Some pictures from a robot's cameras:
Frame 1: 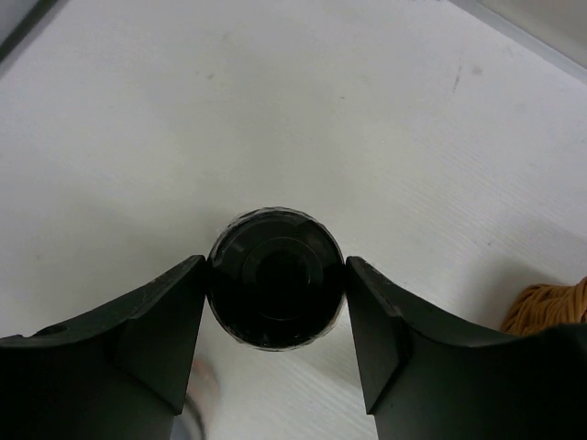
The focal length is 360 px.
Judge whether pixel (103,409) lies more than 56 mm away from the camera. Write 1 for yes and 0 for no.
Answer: 1
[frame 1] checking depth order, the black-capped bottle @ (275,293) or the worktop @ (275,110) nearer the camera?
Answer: black-capped bottle
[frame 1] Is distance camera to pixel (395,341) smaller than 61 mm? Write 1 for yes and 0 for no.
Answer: 0
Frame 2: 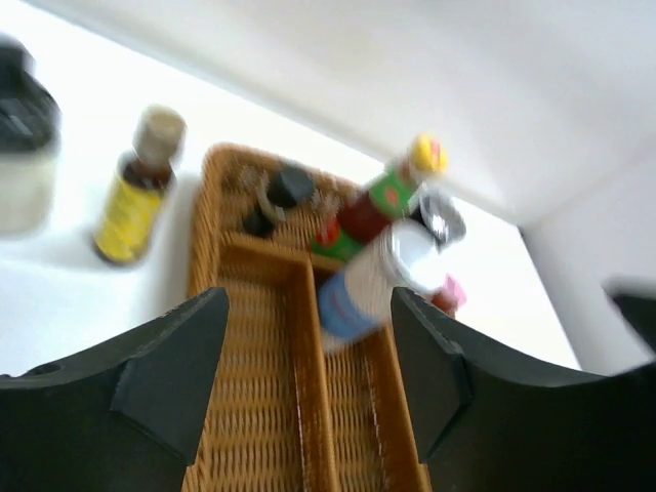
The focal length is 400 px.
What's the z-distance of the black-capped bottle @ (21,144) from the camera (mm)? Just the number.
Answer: 246
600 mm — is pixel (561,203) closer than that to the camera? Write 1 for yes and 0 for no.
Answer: 0
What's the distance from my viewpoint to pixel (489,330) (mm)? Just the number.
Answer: 595
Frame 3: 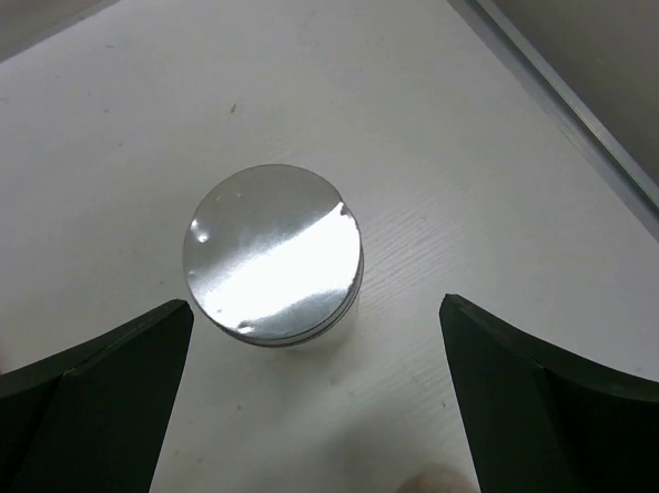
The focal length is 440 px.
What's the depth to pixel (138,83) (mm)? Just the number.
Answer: 330
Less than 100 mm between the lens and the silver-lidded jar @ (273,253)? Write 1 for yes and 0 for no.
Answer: 0
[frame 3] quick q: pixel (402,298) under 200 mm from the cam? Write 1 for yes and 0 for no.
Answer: 0
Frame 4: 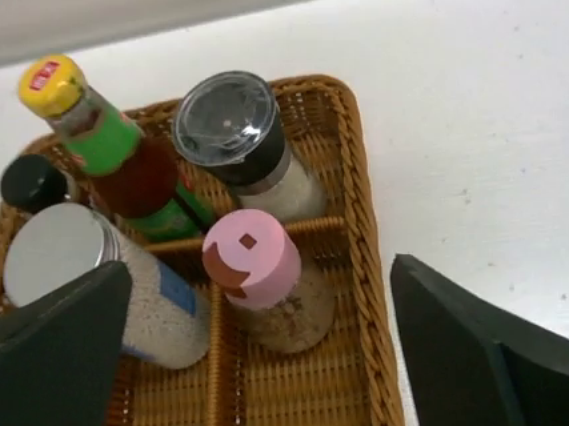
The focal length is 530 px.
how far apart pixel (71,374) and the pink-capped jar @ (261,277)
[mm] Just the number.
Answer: 166
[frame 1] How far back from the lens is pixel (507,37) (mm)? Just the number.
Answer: 308
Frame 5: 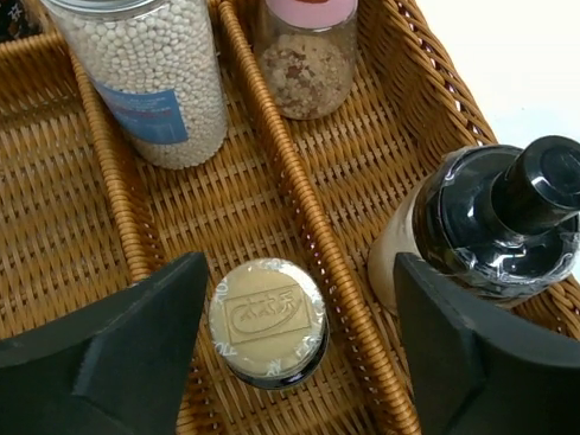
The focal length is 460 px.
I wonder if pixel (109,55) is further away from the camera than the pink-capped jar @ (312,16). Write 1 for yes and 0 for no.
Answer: 0
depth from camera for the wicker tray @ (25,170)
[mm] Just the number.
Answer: 281
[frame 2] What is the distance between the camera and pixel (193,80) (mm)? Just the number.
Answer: 533
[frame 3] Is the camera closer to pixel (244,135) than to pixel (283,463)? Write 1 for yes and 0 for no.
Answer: 0
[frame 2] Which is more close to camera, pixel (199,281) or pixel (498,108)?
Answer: pixel (199,281)
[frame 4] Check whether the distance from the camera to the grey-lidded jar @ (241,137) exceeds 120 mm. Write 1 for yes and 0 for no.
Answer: 1
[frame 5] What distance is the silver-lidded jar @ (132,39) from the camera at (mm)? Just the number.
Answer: 167
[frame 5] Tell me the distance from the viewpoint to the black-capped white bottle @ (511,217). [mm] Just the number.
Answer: 148
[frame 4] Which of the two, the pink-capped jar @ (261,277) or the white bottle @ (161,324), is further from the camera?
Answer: white bottle
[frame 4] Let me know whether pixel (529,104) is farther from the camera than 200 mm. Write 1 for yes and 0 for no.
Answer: 1
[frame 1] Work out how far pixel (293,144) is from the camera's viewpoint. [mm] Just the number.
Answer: 271
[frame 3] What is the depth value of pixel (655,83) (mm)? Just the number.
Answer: 292
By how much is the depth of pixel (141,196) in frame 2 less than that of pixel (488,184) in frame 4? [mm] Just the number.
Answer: 108
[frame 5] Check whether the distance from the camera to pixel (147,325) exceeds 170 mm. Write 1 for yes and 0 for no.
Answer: 0
